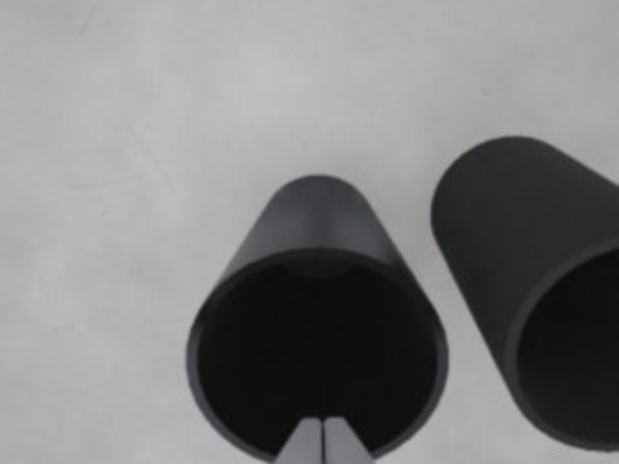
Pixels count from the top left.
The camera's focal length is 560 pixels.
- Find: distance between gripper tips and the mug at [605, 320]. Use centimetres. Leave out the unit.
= 11.3
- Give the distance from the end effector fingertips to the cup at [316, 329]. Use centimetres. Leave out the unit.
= 6.7
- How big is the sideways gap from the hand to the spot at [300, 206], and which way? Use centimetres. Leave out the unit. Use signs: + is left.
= 0.7
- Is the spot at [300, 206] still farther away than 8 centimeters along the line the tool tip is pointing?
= Nope
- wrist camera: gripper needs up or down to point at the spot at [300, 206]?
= up
